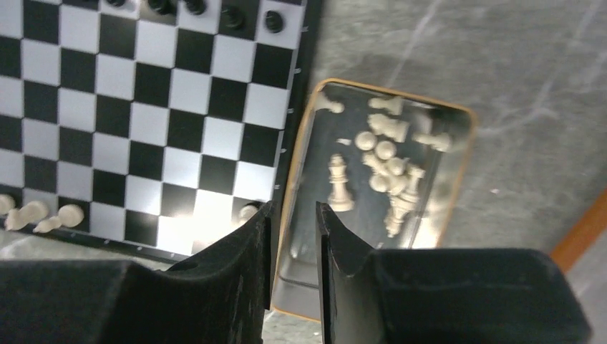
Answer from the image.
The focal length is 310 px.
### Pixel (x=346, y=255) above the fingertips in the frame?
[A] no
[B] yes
[A]

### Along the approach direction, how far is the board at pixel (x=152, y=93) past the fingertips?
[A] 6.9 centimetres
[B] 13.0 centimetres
[B]

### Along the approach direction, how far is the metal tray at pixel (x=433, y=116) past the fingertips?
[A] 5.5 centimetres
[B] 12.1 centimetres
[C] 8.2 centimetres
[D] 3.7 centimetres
[B]

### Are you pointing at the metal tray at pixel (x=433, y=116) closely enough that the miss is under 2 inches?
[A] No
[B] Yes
[A]

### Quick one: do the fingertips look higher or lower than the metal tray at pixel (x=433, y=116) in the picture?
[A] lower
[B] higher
[A]

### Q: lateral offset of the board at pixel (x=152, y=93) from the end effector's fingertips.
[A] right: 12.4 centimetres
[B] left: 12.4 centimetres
[B]

